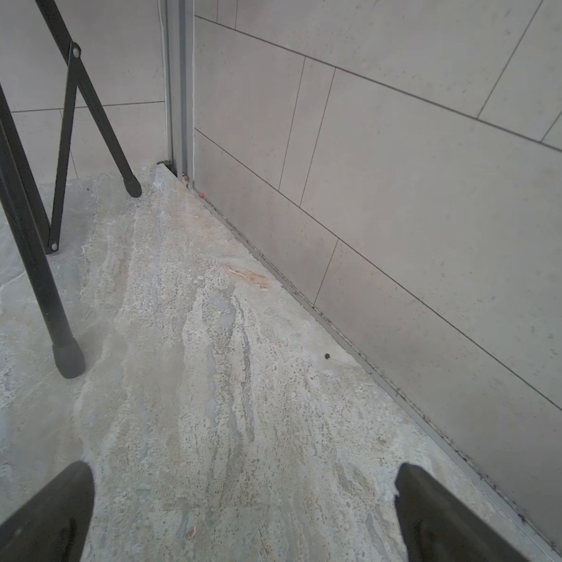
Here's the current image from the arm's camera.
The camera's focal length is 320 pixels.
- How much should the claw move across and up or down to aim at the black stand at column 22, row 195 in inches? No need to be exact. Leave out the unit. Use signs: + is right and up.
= [-5, 2]
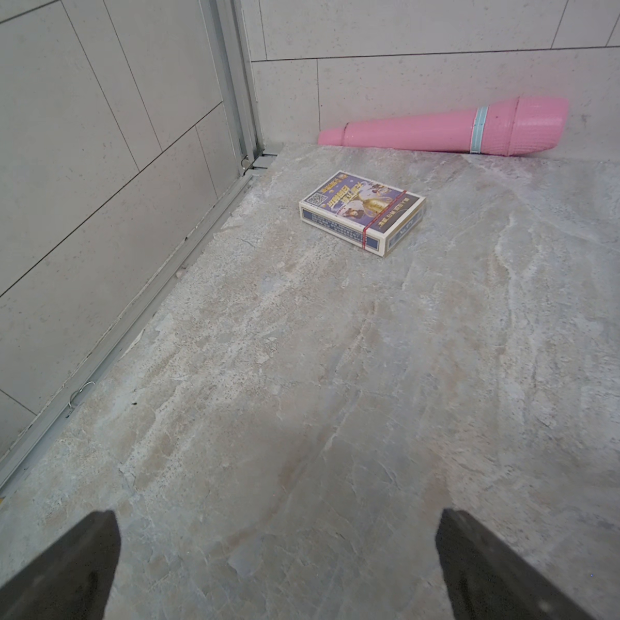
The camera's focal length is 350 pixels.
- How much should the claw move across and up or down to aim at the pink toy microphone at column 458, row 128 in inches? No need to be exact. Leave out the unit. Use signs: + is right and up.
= [7, 4]
